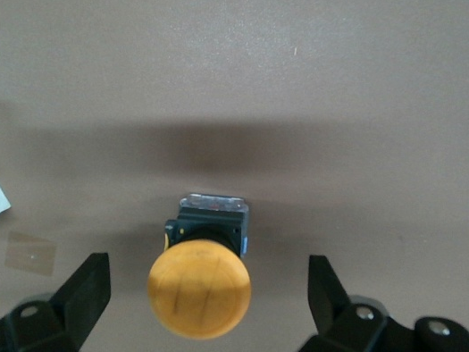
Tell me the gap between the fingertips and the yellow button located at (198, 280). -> 40 millimeters
